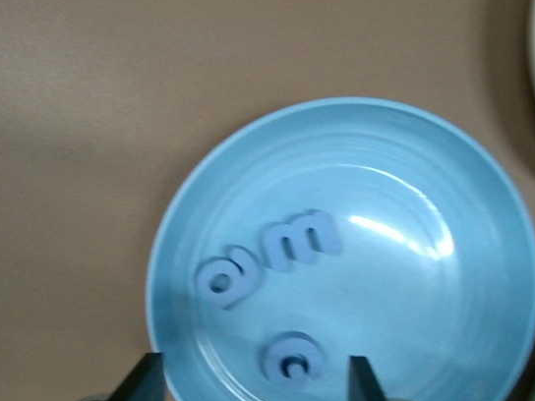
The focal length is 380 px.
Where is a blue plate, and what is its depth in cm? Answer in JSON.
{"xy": [350, 226], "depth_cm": 20.3}
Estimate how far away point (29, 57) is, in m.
0.188
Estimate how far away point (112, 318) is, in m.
0.207
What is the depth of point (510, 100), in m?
0.207
